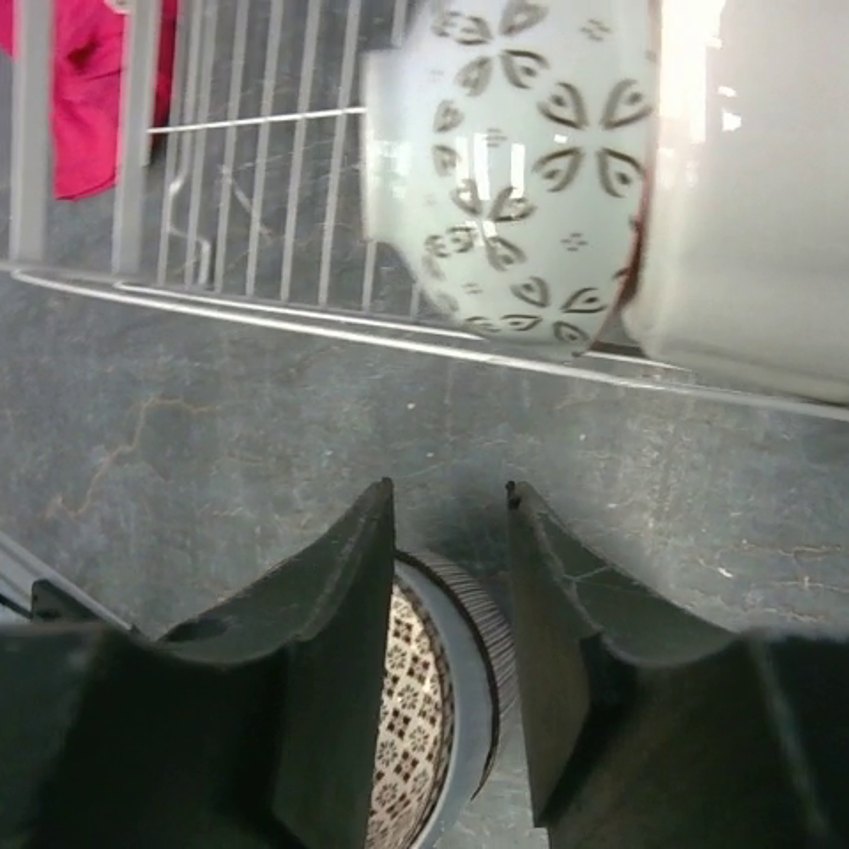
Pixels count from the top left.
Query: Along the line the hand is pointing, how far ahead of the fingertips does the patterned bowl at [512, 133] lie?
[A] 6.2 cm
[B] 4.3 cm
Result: A
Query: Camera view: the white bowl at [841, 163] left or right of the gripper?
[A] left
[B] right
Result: B
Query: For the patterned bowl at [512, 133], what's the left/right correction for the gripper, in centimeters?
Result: right by 1.4 cm
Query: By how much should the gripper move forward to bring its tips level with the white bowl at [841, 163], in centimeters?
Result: 0.6 cm
